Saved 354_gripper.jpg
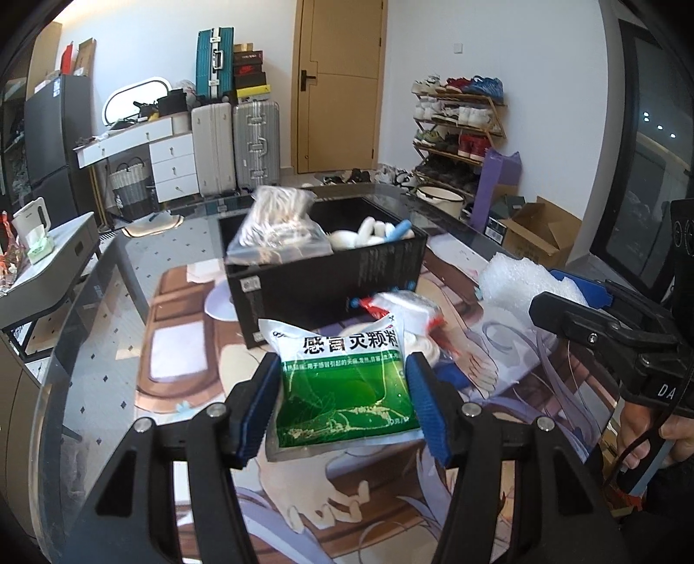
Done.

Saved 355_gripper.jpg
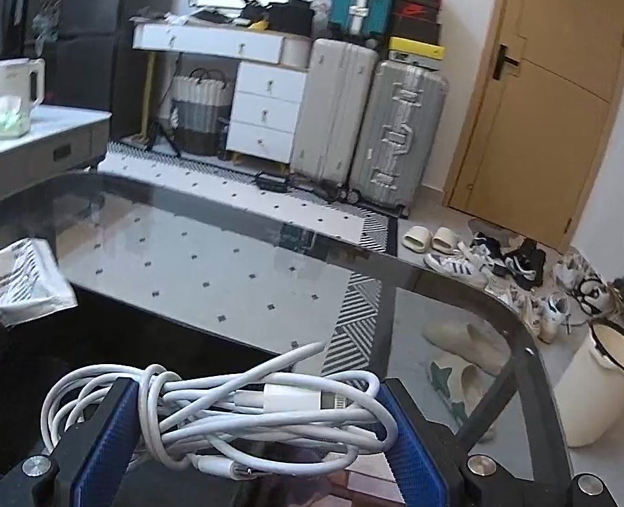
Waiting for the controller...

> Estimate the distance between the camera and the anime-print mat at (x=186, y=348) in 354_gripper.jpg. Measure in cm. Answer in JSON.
{"answer_cm": 20.4}
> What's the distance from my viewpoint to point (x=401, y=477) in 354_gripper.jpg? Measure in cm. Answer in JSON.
{"answer_cm": 13.3}
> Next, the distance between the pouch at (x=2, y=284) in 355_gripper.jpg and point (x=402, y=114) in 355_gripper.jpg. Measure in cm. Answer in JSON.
{"answer_cm": 185.4}
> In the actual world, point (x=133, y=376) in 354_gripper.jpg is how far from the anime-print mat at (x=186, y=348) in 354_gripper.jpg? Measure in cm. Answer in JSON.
{"answer_cm": 69.5}
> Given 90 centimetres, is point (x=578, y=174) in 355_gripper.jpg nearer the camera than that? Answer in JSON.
{"answer": false}
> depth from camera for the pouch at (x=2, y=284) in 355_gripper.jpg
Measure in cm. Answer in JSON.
{"answer_cm": 13.3}
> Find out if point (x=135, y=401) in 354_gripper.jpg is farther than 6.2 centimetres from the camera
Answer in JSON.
{"answer": true}
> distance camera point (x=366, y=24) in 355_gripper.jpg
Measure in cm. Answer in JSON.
{"answer_cm": 168.6}
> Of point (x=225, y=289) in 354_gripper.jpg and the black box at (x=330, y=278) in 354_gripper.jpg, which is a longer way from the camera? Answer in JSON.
{"answer": "point (x=225, y=289) in 354_gripper.jpg"}
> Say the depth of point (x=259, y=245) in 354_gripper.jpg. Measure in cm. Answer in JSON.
{"answer_cm": 19.3}
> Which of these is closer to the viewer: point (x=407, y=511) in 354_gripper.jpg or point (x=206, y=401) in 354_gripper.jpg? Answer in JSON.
{"answer": "point (x=407, y=511) in 354_gripper.jpg"}
